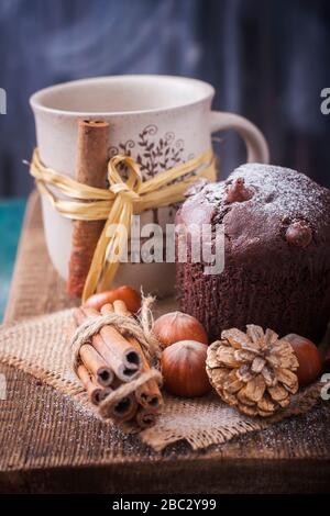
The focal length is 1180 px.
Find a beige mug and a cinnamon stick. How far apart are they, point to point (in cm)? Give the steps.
Beige mug: pixel (130, 134), depth ≈ 54.1 cm
Cinnamon stick: pixel (94, 179), depth ≈ 54.6 cm
Offset across the image ≈ 2.7 cm
Depth offset = 54.6 - 54.1 = 0.5 cm
Straight-line distance = √(offset across the image² + depth offset²) = √(2.7² + 0.5²) = 2.7 cm
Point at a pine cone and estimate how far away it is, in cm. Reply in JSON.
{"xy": [253, 370], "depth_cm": 46.4}
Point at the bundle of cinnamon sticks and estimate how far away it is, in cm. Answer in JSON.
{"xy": [117, 371], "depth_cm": 45.6}
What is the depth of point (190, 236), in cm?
50.8
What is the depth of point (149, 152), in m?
0.547
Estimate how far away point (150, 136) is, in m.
0.545
